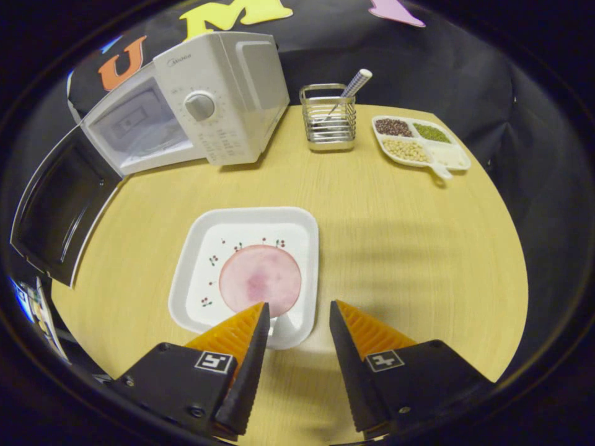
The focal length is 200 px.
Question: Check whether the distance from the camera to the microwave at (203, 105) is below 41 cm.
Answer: yes

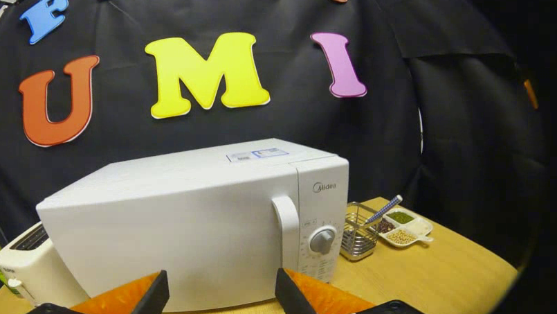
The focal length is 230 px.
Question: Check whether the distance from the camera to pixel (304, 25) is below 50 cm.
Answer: no

